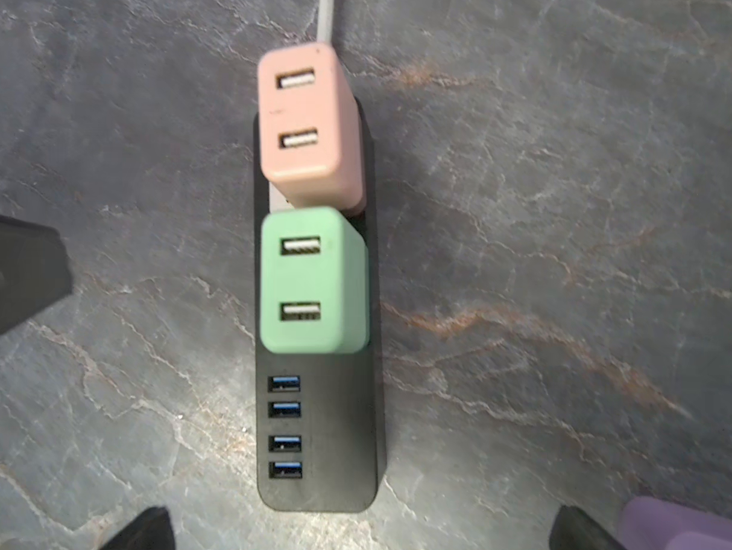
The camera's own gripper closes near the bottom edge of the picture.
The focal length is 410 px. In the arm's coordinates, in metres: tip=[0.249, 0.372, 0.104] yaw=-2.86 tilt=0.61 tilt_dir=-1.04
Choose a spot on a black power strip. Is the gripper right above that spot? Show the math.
Black power strip: at (318, 427)
Spot straight below the gripper: (382, 460)
Error right in the image ≈ -0.025 m
Error up in the image ≈ 0.011 m
Image right, in the arm's axes = (cos(yaw), sin(yaw)) = (cos(-2.86), sin(-2.86)) = (-0.961, -0.278)
Image up, in the arm's axes = (-sin(yaw), cos(yaw)) = (0.278, -0.961)
Move = error right × image right + error up × image up = -0.025 × (-0.961, -0.278) + 0.011 × (0.278, -0.961) = (0.027, -0.004) m
New position = tip + move = (0.249, 0.372) + (0.027, -0.004) = (0.276, 0.368) m
Length of the move = √(0.027² + (-0.004)²) = 0.027 m
Lined up (within 0.02 m)? 0.027 ≥ 0.02, so no
